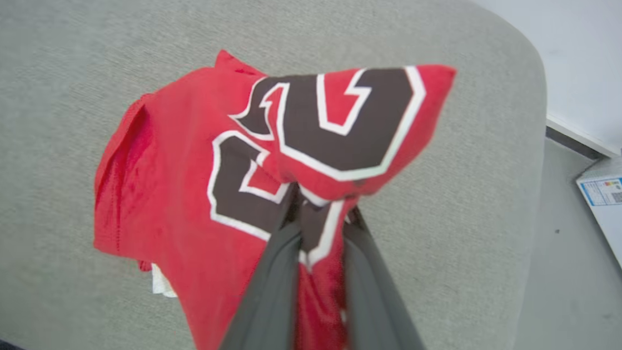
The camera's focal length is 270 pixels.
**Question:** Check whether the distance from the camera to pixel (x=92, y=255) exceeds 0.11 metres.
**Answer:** yes

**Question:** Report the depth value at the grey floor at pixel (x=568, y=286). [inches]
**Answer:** 26.3 inches

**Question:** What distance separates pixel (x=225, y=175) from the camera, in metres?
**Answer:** 0.111 metres

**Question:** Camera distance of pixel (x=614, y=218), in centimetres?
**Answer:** 64.0 centimetres

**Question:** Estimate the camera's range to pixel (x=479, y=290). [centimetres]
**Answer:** 25.7 centimetres

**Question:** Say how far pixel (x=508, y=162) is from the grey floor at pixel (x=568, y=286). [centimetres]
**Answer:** 65.9 centimetres

